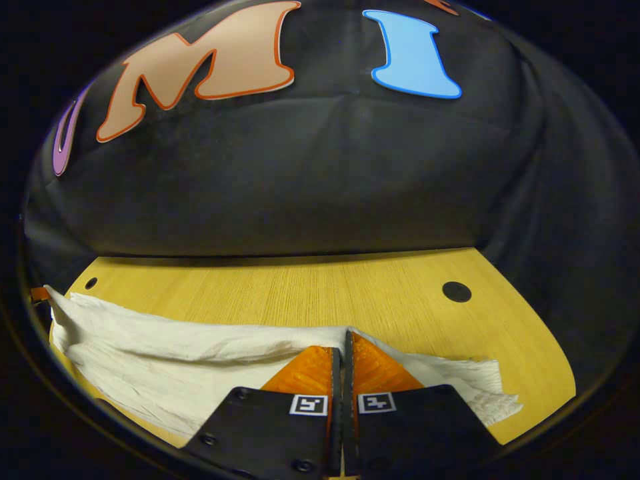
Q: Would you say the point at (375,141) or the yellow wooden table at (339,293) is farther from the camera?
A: The yellow wooden table at (339,293)
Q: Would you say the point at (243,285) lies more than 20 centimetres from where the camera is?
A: Yes
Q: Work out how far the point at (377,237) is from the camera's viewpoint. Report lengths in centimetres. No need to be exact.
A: 38 centimetres
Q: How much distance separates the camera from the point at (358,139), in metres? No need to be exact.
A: 0.25 metres
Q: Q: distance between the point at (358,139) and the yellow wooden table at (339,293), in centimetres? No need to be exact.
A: 26 centimetres
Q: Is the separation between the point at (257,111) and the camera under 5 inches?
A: No
